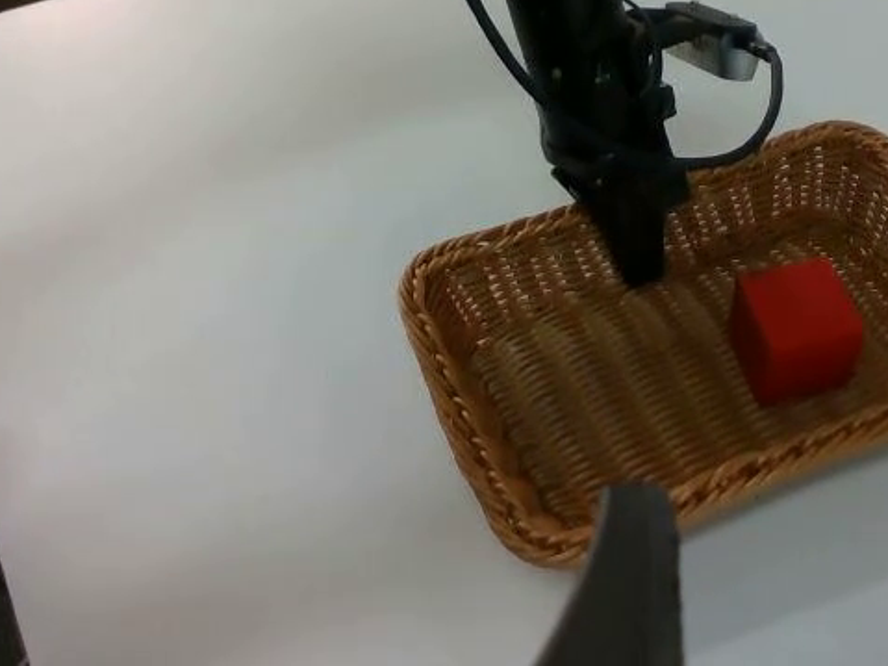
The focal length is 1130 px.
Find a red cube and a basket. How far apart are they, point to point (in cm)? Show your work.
Red cube: pixel (798, 331), depth ≈ 57.0 cm
Basket: pixel (575, 383), depth ≈ 60.7 cm
Gap across the image ≈ 11.6 cm
Depth gap = 60.7 − 57.0 = 3.7 cm
Distance = √(gap across the image² + depth gap²) = √(11.6² + 3.7²) = 12.2 cm
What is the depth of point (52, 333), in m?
0.62
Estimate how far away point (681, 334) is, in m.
0.63
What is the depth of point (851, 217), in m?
0.68
